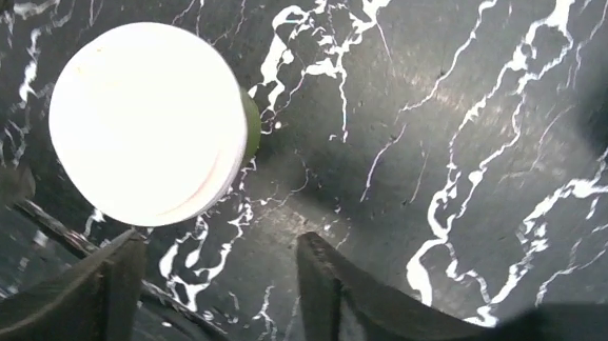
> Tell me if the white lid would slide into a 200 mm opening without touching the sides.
yep
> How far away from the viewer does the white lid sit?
194 mm
